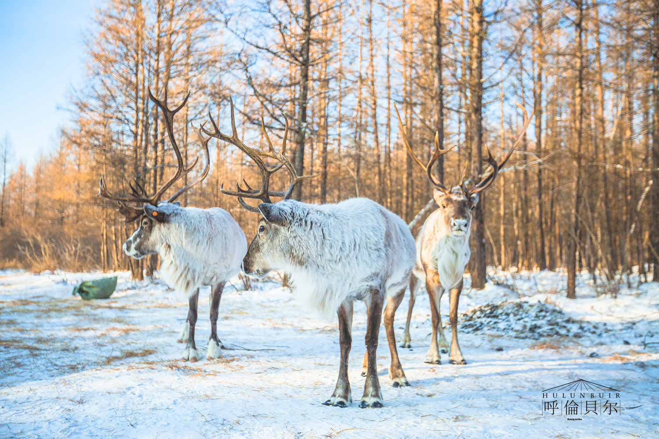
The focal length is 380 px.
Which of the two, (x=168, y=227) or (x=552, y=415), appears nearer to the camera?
(x=552, y=415)

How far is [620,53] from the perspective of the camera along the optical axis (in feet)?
31.8

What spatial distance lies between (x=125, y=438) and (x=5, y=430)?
2.82ft

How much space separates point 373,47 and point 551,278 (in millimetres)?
13696

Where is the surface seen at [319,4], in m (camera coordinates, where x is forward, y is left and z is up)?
(11.00, 0.29, 6.25)

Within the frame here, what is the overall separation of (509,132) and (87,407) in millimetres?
23333

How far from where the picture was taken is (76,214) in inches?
1116

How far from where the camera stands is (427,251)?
549 centimetres

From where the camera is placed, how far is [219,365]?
4766 mm

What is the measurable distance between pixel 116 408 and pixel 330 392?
187 cm

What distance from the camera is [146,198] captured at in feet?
19.1

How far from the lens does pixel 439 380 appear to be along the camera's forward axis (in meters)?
4.15

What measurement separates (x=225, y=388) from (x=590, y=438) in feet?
10.0

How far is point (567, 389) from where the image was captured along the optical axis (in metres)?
3.70

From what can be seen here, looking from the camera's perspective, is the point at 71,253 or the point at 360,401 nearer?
the point at 360,401

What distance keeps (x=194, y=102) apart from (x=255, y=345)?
36.3 feet

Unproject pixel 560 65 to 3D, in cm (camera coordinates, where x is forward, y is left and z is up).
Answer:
(1016, -619, 414)

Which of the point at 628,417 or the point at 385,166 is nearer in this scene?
the point at 628,417

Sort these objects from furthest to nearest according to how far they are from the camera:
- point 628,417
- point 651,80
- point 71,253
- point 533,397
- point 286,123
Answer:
point 71,253, point 651,80, point 286,123, point 533,397, point 628,417

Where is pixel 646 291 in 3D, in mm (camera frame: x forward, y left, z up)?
(7863, -6563, -1489)

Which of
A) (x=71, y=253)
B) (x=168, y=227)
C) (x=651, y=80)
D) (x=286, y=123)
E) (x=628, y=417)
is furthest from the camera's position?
(x=71, y=253)

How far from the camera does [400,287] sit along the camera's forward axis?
177 inches

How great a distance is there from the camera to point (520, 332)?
619 centimetres
